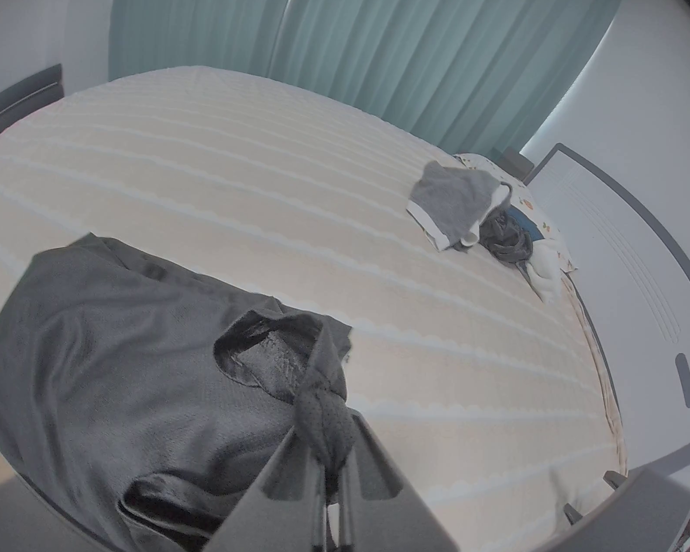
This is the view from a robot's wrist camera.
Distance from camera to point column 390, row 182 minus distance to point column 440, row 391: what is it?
26.3 cm behind.
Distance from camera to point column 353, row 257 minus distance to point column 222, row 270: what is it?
7.9 cm behind.
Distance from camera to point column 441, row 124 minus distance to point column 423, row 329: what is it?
102.7 cm behind.
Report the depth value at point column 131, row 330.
Somewhere near 11.5 cm.
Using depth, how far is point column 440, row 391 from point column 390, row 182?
~41.0 cm
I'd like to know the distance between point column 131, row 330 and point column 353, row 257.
I'd say 22.9 cm.
